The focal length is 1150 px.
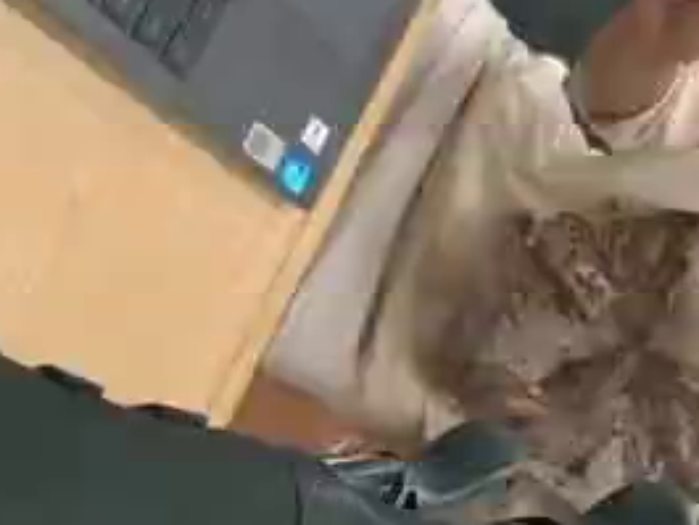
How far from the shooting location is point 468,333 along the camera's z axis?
91.8cm

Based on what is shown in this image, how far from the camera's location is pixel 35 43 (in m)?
0.51

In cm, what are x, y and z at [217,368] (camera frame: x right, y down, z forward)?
(-6.1, 5.3, 61.4)

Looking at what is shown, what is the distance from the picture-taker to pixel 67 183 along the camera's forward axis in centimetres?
53.6

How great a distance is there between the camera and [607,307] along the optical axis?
84.8 centimetres

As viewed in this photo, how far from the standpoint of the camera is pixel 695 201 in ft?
2.73

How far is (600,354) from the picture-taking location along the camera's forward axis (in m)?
0.84

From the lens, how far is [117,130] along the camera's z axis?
54.7cm

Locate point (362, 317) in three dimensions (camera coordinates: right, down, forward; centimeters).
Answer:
(1.5, 4.4, 95.3)

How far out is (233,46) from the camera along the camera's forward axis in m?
0.56

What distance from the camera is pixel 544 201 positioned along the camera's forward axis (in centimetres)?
90.0
